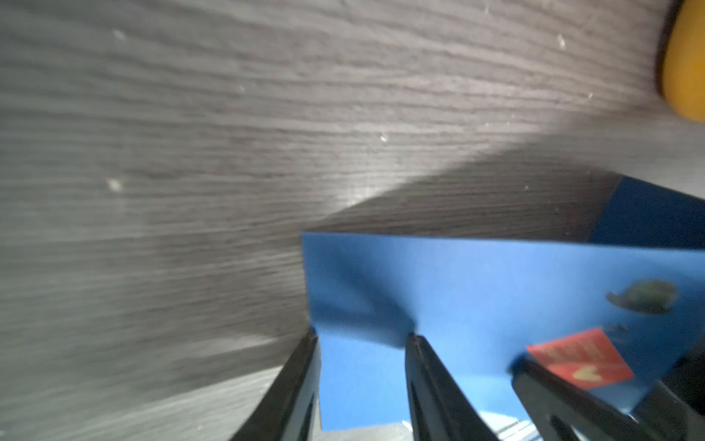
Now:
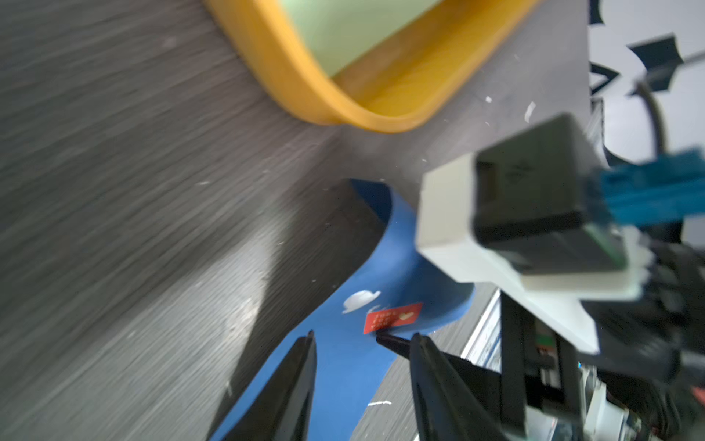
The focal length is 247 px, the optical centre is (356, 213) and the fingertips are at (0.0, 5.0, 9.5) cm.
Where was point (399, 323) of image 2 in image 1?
[565, 376]
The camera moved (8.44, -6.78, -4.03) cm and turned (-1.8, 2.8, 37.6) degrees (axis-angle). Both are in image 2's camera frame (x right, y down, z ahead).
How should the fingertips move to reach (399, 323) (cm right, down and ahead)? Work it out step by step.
In image 1: (565, 376)
Lens distortion: small
With the camera's turn undone = (565, 376) rotated by (1.8, -2.8, -37.6) degrees = (593, 211)
Shift in x = 593 - 399 = 194 px
Pixels from centre = 593 - 356 = 237 px
Depth = (focal length · move right - pixels from centre · move ahead) / shift = (247 · 8.44 - 237 · (-4.03)) / 194 = (2084.68 - (-955.11)) / 194 = 3039.79 / 194 = 15.7 cm
Right of the camera ≈ 2.7 cm
Down from the camera ≈ 6.5 cm
From the fingertips = (right, down, depth) - fingertips = (2.7, 6.5, 15.7) - (0.0, 5.0, 9.5) = (2.7, 1.5, 6.2) cm
If I closed now, would that point be between the fingertips? no
